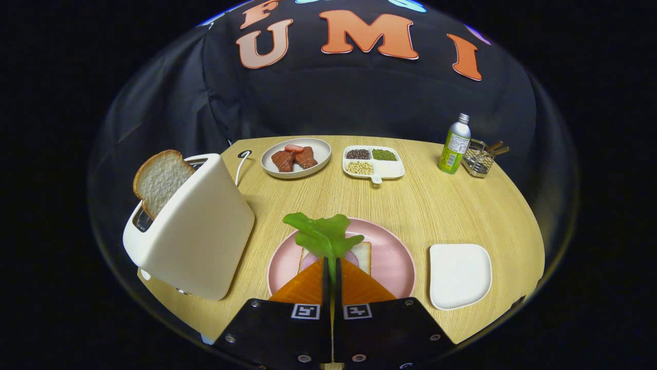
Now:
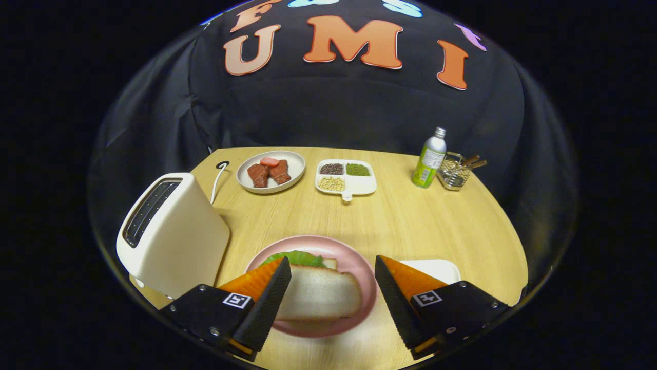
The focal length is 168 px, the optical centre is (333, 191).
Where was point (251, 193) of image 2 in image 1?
[277, 179]
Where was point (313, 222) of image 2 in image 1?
[343, 205]
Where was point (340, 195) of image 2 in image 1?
[369, 178]
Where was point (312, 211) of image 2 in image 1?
[342, 195]
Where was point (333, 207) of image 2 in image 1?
[363, 191]
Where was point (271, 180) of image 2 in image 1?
[296, 165]
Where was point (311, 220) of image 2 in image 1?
[341, 204]
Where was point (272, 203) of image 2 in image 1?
[299, 188]
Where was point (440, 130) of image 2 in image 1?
[464, 116]
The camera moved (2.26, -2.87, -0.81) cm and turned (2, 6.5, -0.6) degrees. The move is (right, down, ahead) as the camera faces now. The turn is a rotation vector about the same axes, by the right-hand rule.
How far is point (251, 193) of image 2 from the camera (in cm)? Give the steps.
Same point in image 1: (277, 179)
Lens distortion: small
With the camera's turn undone = (277, 179) rotated by (-2, -6.5, 0.6) degrees = (255, 184)
Parallax in y = 184 − 193 = -9 px, too small to triangulate
Estimated depth ≈ 40.0 cm
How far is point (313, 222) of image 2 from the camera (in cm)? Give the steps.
Same point in image 1: (343, 205)
Lens distortion: small
With the camera's turn undone = (343, 205) rotated by (-2, -6.5, 0.6) degrees = (324, 211)
Parallax in x = 324 − 313 = 11 px
Pixels from centre = 324 − 333 = -9 px
Depth = (focal length × move right − pixels from centre × move ahead) ÷ parallax = (168 × 2.26 − (-9) × (-0.81)) ÷ 11 = (379.68 − 7.29) ÷ 11 = 372.39 ÷ 11 = 33.9 cm
